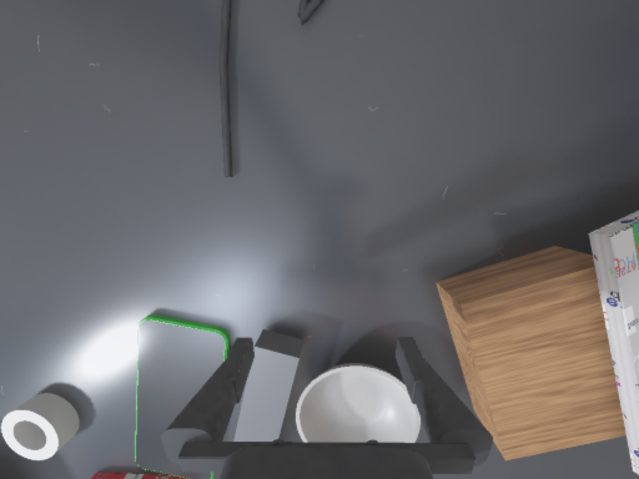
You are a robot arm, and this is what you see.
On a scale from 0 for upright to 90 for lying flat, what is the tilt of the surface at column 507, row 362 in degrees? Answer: 90 deg
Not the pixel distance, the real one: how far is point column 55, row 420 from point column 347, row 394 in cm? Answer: 26.1 centimeters
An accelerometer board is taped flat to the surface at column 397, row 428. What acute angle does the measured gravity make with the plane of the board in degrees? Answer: 36 deg
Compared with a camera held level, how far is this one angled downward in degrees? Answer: 78 deg
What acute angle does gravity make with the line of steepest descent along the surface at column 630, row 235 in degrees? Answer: 75 deg
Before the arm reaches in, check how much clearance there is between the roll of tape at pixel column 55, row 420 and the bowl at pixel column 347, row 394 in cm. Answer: 21.9 centimeters
